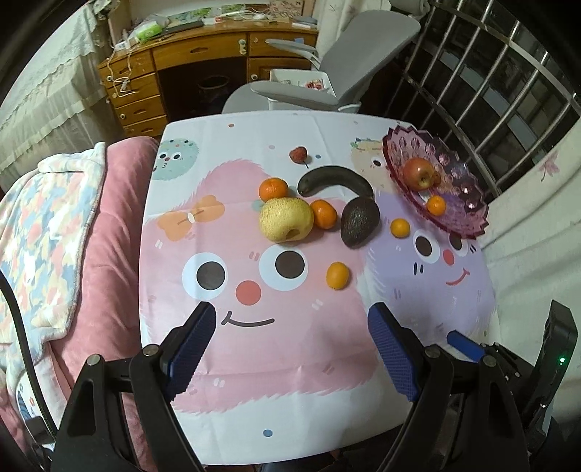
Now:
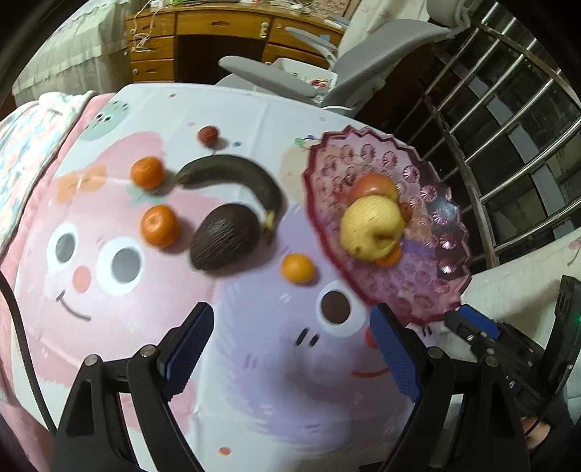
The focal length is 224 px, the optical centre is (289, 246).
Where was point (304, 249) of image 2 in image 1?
[398, 215]
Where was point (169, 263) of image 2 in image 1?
[324, 250]
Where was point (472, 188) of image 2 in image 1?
[467, 144]
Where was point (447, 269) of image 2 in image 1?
[472, 205]
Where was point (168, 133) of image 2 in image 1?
[257, 157]
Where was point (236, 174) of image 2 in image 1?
[338, 178]
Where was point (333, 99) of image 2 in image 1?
[345, 100]
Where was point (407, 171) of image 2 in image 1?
[427, 148]
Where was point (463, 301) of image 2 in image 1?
[488, 221]
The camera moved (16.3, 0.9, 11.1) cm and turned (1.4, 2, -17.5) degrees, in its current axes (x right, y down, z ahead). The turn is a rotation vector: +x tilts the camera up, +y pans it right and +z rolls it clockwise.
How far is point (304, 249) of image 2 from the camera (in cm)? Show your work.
Same point in image 1: (398, 215)
Lens distortion: too large to triangulate
Depth by eye ≈ 26.1 cm
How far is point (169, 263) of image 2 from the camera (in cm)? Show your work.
Same point in image 1: (324, 250)
Lens distortion: too large to triangulate
Depth by eye ≈ 21.5 cm
